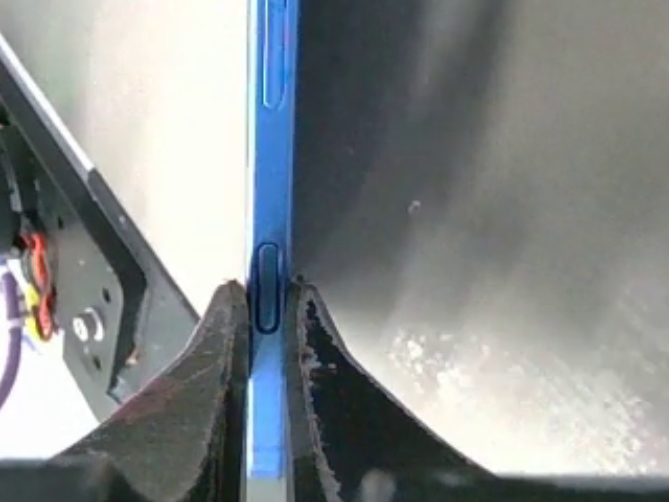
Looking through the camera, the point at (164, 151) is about 0.25 m away.
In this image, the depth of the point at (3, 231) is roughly 0.33 m.
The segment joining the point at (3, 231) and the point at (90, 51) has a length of 0.09 m.
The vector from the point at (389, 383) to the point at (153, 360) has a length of 0.13 m.
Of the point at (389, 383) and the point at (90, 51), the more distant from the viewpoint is the point at (90, 51).
